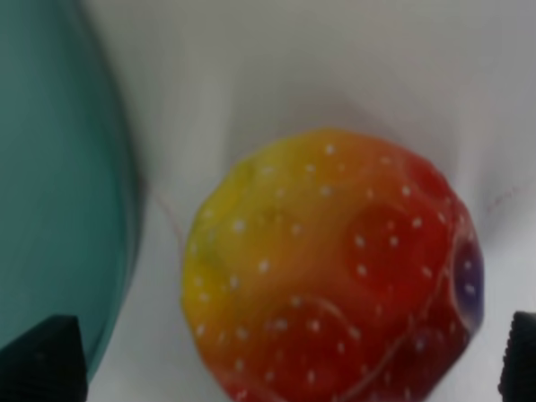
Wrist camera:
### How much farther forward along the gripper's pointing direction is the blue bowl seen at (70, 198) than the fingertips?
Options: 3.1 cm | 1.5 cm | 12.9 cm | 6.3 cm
6.3 cm

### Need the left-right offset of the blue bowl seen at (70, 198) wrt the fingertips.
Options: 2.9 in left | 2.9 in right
2.9 in left

